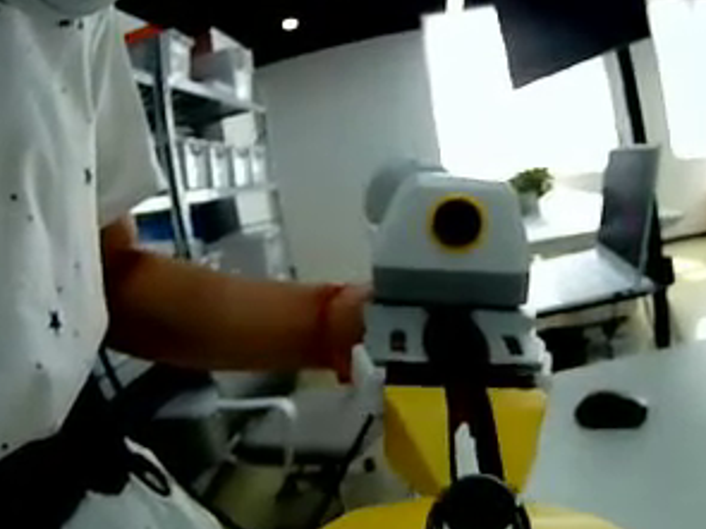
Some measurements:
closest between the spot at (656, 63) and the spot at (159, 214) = spot at (159, 214)
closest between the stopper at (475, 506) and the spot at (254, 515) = stopper at (475, 506)
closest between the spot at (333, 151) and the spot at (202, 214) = spot at (202, 214)
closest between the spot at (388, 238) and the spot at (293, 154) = spot at (388, 238)
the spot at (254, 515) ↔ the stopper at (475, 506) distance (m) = 1.8
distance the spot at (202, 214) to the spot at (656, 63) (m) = 4.0
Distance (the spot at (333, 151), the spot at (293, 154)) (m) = 0.4
